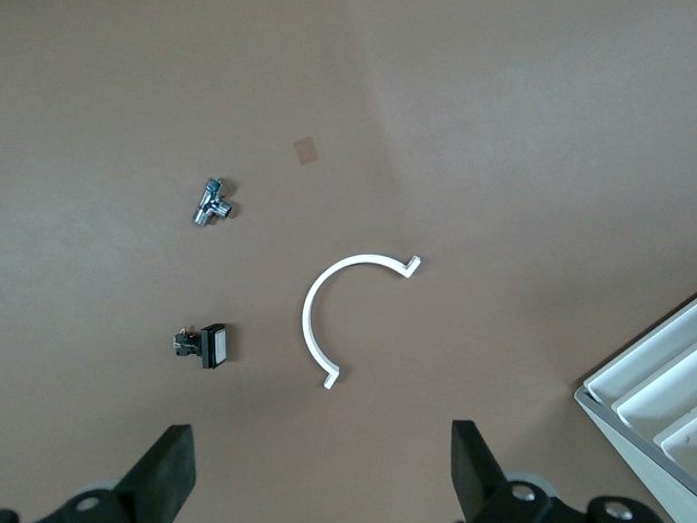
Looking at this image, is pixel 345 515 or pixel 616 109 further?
pixel 345 515

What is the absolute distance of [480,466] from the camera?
0.117 meters

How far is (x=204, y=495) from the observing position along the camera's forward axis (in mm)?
581

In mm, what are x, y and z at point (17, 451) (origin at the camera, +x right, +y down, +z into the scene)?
(-444, 255, 582)

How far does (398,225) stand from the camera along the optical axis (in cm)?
54.5

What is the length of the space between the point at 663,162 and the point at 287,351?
524 millimetres

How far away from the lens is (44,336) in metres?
0.568

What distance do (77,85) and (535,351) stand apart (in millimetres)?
664

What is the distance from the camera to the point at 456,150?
53.5 centimetres

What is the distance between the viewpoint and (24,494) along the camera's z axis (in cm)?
58.7

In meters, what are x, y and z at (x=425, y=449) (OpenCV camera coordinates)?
(0.101, 0.247, 0.569)

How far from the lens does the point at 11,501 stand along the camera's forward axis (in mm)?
588

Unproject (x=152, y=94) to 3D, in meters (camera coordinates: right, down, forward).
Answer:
(-0.241, -0.206, 0.538)

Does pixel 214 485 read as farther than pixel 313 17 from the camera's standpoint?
Yes

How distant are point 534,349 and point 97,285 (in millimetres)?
568

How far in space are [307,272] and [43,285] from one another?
34.4 centimetres

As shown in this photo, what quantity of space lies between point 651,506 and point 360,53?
69.8 centimetres

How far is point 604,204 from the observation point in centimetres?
53.6

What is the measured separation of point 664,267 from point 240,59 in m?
0.587

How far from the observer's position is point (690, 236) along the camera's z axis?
1.760ft

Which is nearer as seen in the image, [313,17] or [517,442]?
[313,17]
